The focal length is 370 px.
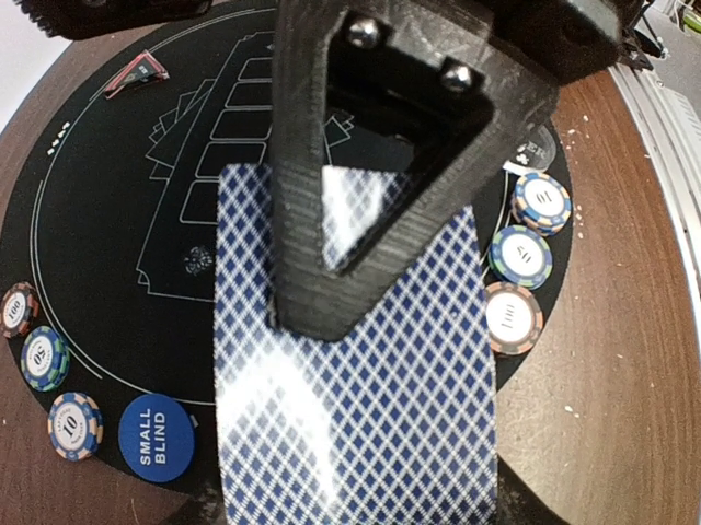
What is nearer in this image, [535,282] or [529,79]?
[529,79]

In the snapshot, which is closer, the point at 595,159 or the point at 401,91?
the point at 401,91

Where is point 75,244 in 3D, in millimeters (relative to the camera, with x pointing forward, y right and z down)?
(210, -205, -21)

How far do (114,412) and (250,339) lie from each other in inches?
6.45

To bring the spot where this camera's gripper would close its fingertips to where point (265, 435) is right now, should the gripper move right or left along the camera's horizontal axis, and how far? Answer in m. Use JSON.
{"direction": "left", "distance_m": 0.020}

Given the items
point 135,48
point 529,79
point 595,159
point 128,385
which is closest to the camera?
point 529,79

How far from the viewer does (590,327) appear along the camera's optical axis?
19.4 cm

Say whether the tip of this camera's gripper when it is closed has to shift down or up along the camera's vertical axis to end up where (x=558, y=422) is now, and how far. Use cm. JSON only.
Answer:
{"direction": "down", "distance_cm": 2.9}

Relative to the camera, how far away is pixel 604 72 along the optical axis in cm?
30.4

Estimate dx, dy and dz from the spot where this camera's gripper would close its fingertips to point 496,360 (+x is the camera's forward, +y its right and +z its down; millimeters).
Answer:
(91, 71, -7)

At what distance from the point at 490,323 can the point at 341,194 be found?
12.8 centimetres

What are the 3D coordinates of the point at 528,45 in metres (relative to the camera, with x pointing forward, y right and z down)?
(0.063, 0.036, -0.049)

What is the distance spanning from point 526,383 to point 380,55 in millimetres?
178

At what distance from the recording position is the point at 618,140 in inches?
10.22

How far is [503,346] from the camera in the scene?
6.86 inches

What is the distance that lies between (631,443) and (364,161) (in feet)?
0.815

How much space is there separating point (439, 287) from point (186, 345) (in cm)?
15.9

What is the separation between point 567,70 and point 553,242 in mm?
169

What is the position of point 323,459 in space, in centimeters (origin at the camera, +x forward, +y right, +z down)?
(6.8, -0.8, 3.8)

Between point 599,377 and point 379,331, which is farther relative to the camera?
point 599,377

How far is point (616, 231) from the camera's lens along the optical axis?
0.221m

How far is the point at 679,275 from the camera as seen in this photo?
20.9 cm

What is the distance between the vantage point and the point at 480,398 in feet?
0.243

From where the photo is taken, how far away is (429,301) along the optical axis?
80 mm

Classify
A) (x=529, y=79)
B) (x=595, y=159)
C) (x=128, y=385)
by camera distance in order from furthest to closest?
1. (x=595, y=159)
2. (x=128, y=385)
3. (x=529, y=79)

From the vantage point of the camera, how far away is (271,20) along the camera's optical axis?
1.031ft

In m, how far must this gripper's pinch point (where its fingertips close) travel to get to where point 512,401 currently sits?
0.118
